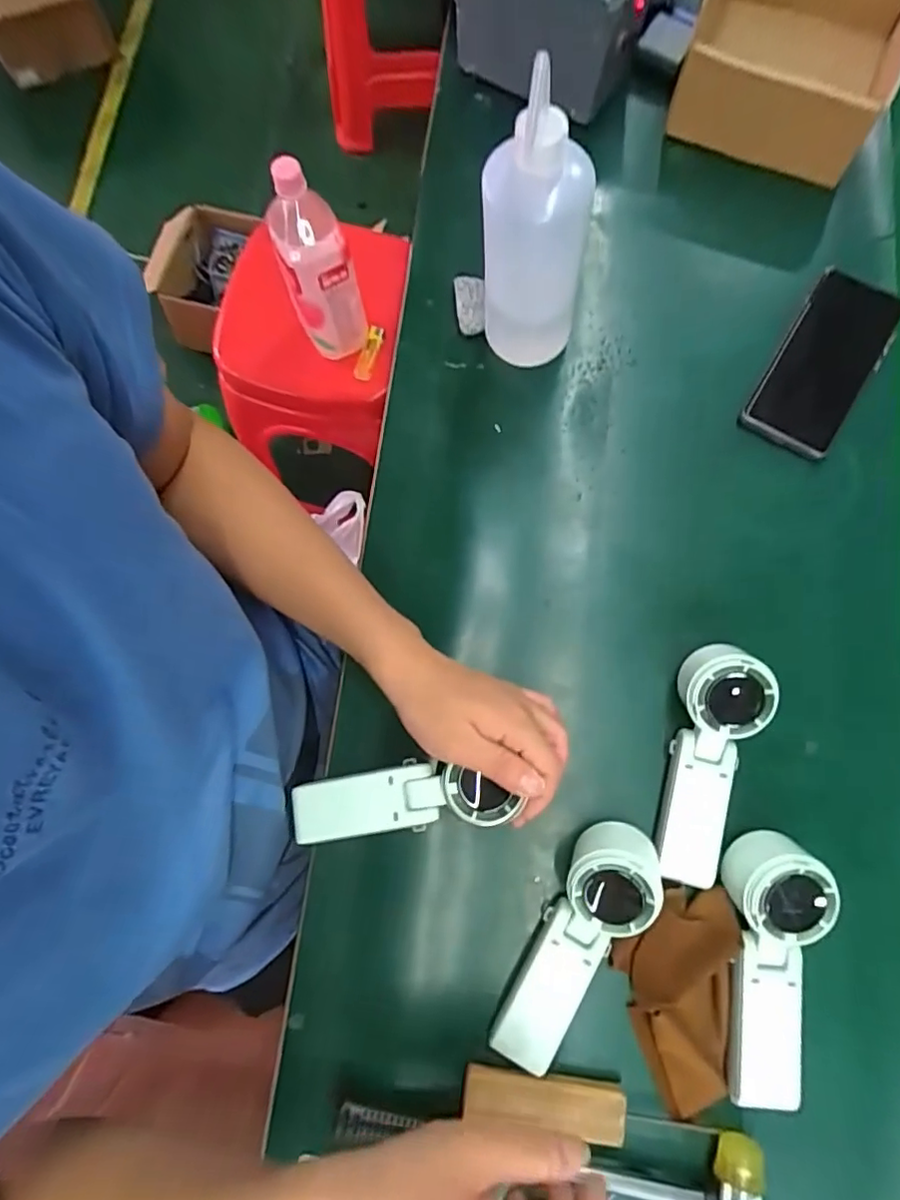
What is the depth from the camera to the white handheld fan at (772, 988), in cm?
36.7
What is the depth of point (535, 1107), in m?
0.366
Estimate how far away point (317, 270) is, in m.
0.653
